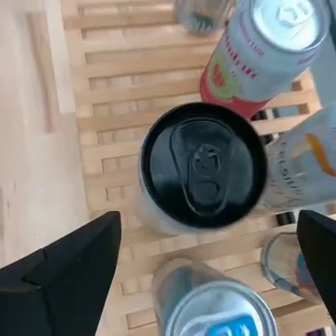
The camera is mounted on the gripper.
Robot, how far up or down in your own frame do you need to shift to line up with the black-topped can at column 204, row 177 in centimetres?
Up by 0.9 cm.

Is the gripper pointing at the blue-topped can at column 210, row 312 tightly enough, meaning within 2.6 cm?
No.

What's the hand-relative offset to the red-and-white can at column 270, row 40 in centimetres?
Right by 4.3 cm / up by 6.6 cm / forward by 10.8 cm.

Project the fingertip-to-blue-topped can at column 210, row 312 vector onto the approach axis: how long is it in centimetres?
0.8 cm.

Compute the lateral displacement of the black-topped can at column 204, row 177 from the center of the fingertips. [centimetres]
Left by 0.2 cm.

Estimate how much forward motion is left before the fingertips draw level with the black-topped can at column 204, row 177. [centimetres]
1.9 cm.

